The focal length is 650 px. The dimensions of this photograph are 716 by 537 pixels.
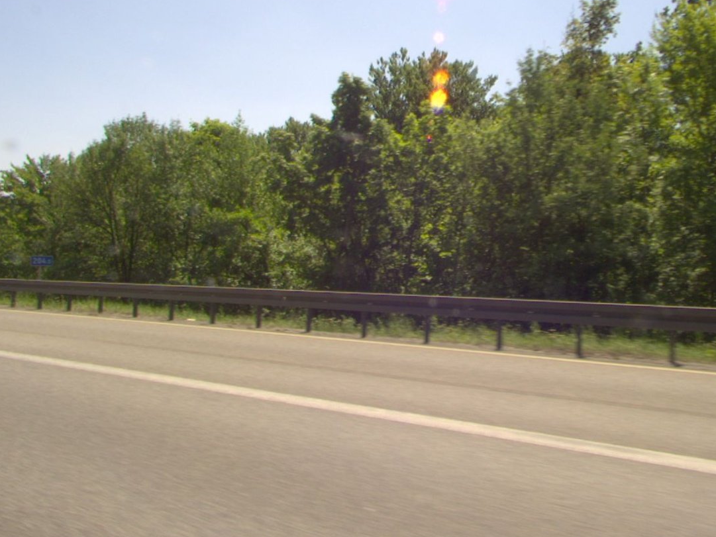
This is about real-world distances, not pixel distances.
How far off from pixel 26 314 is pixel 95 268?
45.1 feet

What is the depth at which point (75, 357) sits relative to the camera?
31.5 feet

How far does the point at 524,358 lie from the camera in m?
9.00

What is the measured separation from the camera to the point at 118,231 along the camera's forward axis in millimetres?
26029

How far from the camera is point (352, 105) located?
69.1 ft

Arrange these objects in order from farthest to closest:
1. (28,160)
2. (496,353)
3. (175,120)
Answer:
(28,160), (175,120), (496,353)

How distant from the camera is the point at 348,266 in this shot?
22950 mm

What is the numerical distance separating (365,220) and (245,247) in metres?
4.56

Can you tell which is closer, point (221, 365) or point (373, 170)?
point (221, 365)

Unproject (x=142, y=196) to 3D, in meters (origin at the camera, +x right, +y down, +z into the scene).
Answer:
(-7.32, -2.40, 22.93)

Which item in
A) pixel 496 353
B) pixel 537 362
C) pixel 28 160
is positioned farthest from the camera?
pixel 28 160

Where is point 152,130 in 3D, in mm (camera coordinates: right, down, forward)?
(-7806, -5108, 25488)

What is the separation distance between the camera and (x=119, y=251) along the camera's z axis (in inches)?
999

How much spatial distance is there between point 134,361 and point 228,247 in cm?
1348

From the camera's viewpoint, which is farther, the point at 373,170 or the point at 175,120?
the point at 175,120

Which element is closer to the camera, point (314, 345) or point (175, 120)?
point (314, 345)

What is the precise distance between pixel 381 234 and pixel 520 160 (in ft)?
22.4

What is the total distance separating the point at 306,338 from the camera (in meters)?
11.4

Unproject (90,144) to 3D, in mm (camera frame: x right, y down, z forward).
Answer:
(-9362, -4210, 23602)

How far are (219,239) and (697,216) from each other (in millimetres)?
15780

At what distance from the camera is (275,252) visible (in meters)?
25.0

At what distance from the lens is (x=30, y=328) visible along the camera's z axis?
43.1ft

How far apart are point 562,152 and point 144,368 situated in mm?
10908
